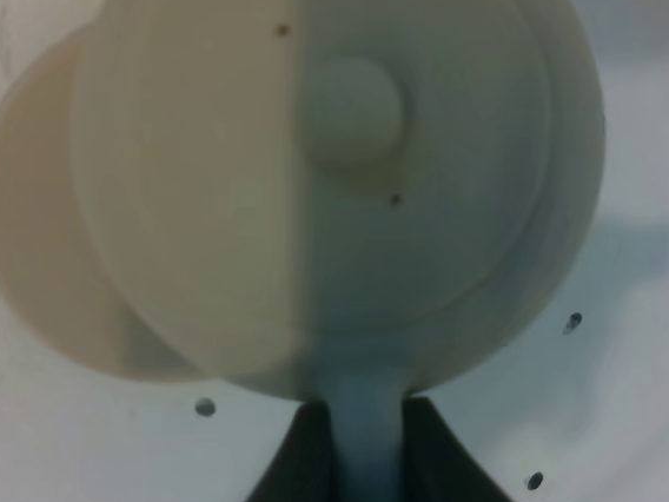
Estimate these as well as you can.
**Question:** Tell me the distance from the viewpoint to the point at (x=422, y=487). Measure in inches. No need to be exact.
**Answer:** 4 inches

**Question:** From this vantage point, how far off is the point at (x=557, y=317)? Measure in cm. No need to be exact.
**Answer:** 29 centimeters

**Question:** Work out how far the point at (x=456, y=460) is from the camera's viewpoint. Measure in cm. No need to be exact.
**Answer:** 9 centimeters

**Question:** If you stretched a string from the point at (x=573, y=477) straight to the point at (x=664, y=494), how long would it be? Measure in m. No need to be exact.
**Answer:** 0.06 meters

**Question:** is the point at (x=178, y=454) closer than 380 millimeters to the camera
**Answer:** yes

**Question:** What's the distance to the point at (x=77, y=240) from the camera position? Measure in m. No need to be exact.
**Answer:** 0.20 meters

